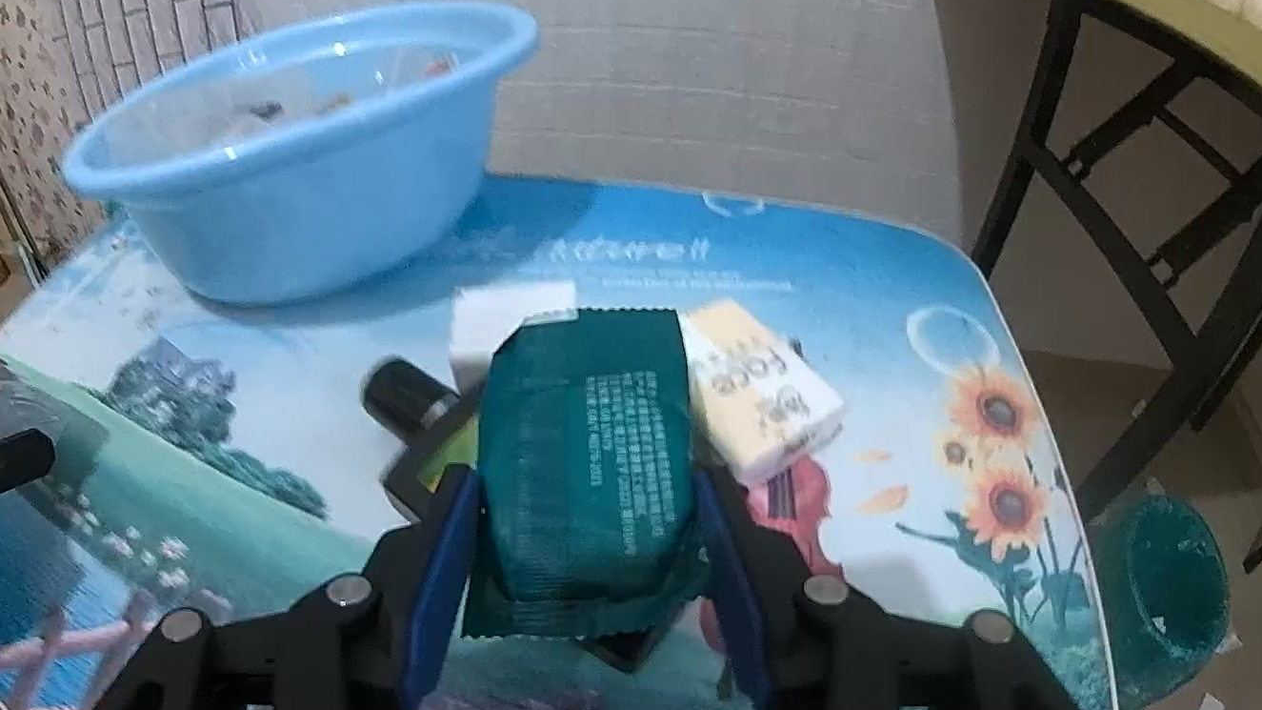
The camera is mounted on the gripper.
How far into the scene is the green packet located at (591, 532), counting from the camera? Answer in mm.
107 mm
is the green packet located at (591, 532) thinner than 90 mm across
yes
